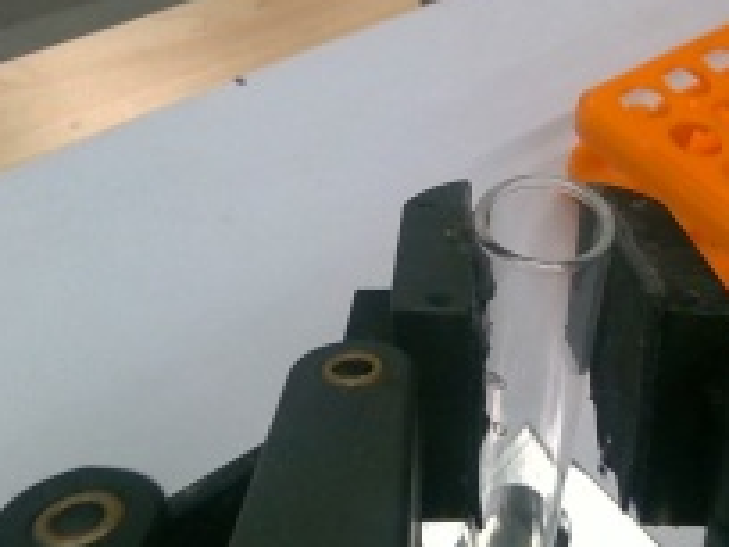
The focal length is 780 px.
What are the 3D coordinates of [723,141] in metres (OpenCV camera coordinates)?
(0.117, -0.043, 0.239)

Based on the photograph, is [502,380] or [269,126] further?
[269,126]

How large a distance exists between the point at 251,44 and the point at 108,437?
0.758 ft

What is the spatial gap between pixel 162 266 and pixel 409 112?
0.398ft

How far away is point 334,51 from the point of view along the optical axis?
14.02 inches

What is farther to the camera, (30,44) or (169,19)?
(30,44)

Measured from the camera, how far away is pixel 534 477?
0.319 feet

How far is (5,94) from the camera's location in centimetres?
36.7

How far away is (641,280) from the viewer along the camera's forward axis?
80mm

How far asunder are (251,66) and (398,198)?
13.3cm

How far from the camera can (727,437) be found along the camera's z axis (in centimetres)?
7.4

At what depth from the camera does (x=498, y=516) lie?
9.9cm

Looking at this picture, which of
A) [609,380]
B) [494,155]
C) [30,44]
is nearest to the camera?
[609,380]

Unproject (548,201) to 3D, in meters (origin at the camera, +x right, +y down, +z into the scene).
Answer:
(0.023, -0.009, 0.093)

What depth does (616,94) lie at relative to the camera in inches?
9.97

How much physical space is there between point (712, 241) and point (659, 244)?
0.531ft

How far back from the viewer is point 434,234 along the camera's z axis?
91 millimetres

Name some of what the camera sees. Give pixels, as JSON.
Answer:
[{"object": "clear glass test tube", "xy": [534, 348]}]
